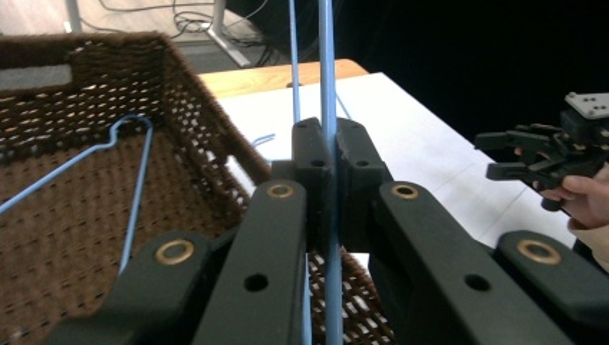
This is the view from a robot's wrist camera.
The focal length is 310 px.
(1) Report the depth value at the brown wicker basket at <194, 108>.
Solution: around 0.32 meters
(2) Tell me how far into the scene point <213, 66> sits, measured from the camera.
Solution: around 1.76 meters
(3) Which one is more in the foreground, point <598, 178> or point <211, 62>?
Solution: point <598, 178>
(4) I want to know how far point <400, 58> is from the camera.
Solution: around 1.36 meters
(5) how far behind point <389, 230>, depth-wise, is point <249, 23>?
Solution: around 2.16 meters
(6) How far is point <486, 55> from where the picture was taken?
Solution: around 1.10 meters
